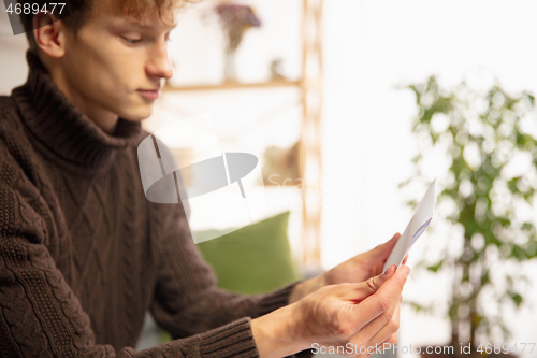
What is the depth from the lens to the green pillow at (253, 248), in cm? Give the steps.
Opposite edges: (197, 245), (289, 212)
Real size parallel to the image plane ≈ 28.3 cm
Size in pixels = √((289 - 197)² + (245 - 212)²) = 98 px
Focal length ≈ 430 px
Distance = focal length × real size / size in pixels = 430 × 28.3 / 98 = 124.2 cm
